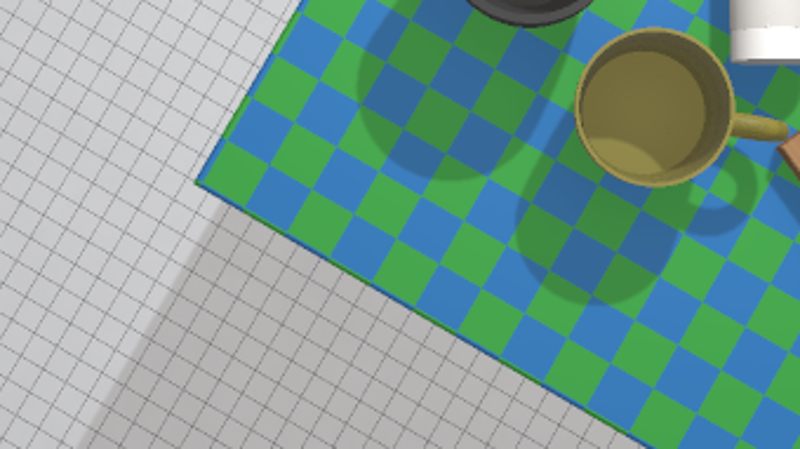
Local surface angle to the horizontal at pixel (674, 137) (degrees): 0
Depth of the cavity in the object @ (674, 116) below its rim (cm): 5.8
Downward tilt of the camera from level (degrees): 86
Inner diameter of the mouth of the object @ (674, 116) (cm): 7.1
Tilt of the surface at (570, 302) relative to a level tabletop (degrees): 0
